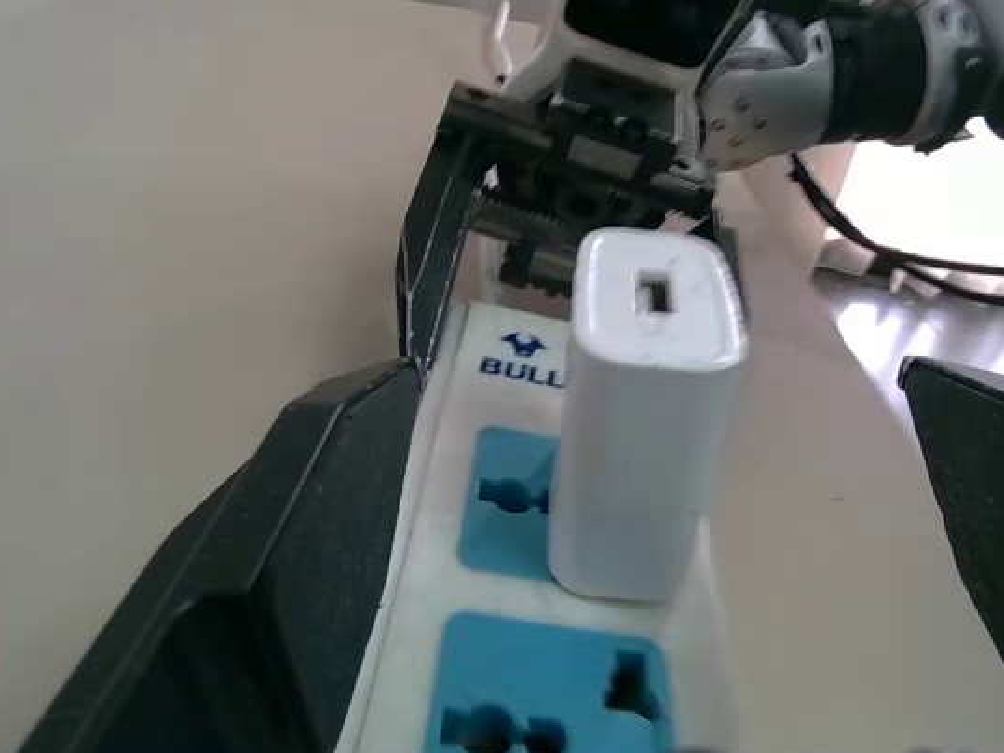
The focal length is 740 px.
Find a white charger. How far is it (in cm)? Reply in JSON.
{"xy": [658, 336], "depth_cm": 10.5}
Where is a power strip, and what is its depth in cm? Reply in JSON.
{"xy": [498, 381], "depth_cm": 16.2}
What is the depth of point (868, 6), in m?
0.283
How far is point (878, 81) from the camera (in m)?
0.277
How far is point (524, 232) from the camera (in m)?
0.218
